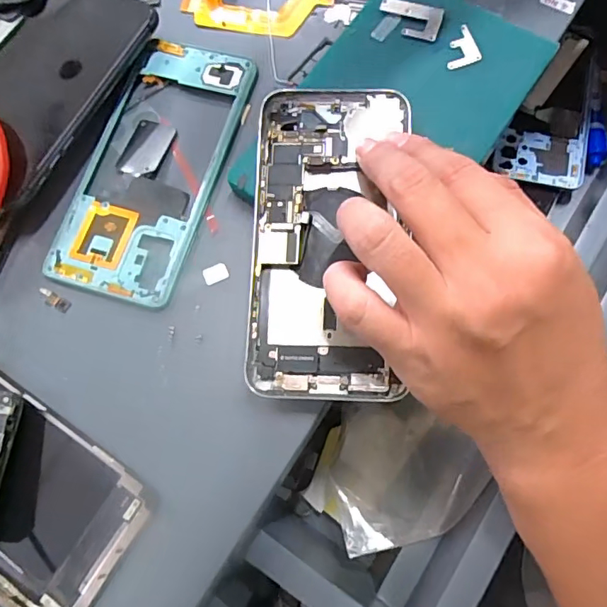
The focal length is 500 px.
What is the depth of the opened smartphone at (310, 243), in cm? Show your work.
Edges: (332, 89), (324, 400)
True span across the line of sight ≈ 15.5 cm
Apparent span = √((332 - 324)² + (400 - 89)²) = 311 px
Distance = focal length × true span / apparent span = 500 × 15.5 / 311 = 24.9 cm
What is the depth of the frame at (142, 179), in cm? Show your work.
Edges: (201, 48), (100, 294)
True span across the line of sight ≈ 15.3 cm
Apparent span = √((201 - 100)² + (294 - 48)²) = 266 px
Distance = focal length × true span / apparent span = 500 × 15.3 / 266 = 28.8 cm
